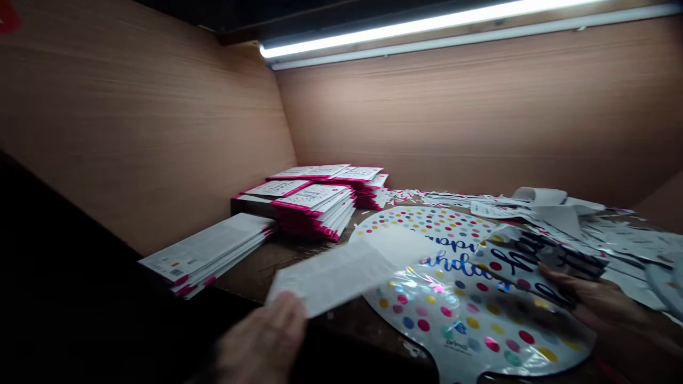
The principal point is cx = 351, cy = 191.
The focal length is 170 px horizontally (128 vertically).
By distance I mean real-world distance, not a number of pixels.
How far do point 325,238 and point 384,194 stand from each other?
359mm

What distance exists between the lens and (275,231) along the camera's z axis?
0.446 metres

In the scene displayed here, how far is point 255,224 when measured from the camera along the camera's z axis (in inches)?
17.61

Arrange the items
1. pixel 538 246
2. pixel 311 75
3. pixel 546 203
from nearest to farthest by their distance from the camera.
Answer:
1. pixel 538 246
2. pixel 546 203
3. pixel 311 75

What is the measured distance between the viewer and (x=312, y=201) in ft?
1.379

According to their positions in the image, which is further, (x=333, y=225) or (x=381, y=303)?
(x=333, y=225)

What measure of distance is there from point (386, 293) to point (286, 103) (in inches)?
32.60

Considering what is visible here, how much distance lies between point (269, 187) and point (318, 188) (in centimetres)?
16.8

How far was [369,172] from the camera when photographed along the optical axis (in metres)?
0.592

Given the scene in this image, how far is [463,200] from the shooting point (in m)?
0.598

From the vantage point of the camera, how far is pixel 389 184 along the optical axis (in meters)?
0.727

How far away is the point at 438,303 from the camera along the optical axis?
28.2cm

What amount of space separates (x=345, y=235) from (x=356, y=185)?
201 millimetres

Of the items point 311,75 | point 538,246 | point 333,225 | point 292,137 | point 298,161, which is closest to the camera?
point 538,246

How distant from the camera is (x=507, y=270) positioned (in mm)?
268

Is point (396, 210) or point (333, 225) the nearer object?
point (333, 225)

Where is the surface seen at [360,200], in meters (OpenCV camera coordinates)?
(0.030, 0.041, 0.565)

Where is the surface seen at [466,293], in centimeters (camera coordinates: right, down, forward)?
(20.2, 23.9, 29.5)

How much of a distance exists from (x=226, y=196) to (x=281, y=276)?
1.346 feet

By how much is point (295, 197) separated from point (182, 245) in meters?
0.280

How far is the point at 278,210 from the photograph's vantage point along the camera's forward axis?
0.445 meters

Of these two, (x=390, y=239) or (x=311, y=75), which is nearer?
(x=390, y=239)

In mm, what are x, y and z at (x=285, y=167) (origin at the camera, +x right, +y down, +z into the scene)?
(-289, -137, 728)
